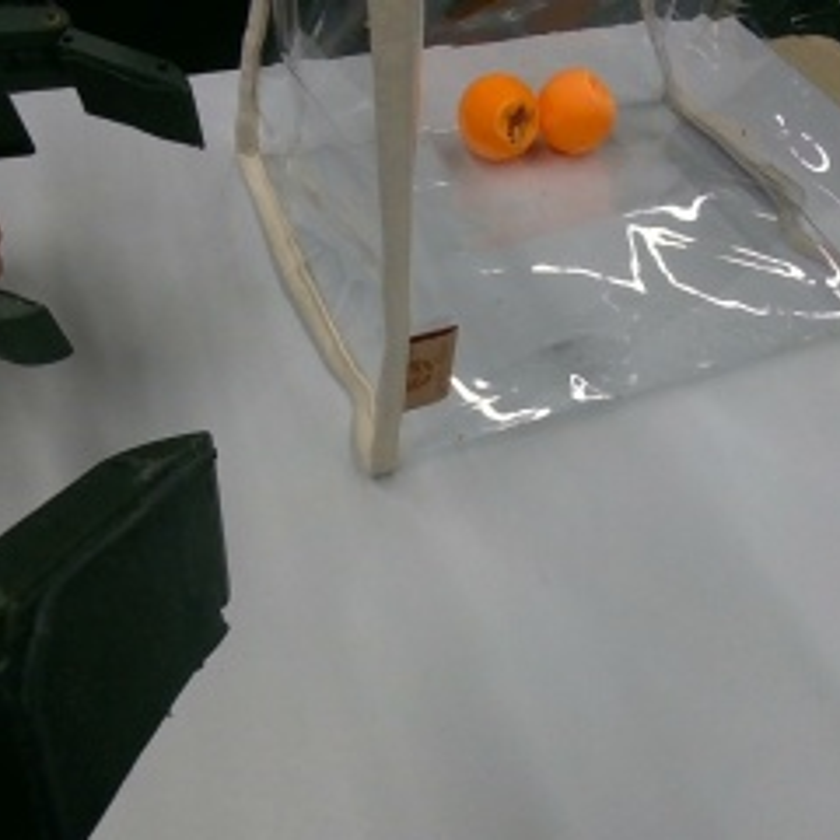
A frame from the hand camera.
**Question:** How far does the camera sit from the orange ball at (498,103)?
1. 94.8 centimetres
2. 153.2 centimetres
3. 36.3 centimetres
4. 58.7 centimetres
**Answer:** 3

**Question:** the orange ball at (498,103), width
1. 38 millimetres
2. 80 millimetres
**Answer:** 1

